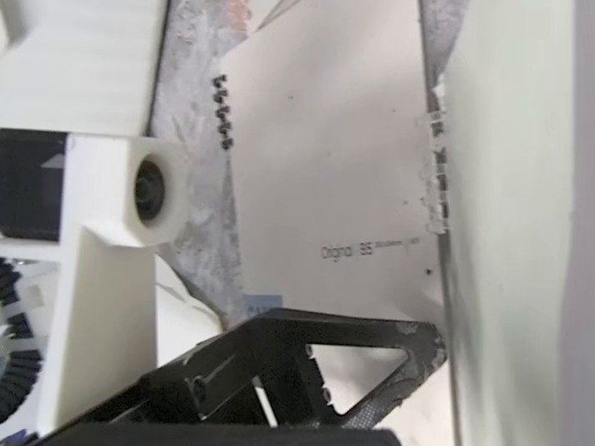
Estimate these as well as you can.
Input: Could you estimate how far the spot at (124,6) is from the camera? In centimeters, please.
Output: 48.3
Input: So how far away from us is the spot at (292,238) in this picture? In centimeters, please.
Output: 33.4
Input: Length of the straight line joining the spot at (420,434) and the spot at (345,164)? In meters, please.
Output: 0.126
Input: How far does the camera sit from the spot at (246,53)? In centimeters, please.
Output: 37.5
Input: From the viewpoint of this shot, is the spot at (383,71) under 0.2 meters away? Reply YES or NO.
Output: NO
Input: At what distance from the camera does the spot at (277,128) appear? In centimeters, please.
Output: 34.3
